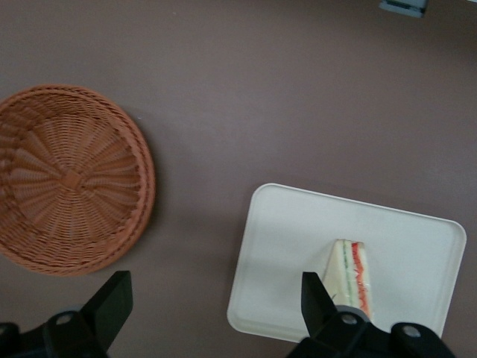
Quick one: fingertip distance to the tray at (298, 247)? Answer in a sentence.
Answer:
From the end effector fingertips to the tray at (298, 247) it is 360 mm.
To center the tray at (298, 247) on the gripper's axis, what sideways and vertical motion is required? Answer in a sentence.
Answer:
To line the gripper up with the tray at (298, 247) in its own frame, it should move 114 mm to the right and 114 mm down.
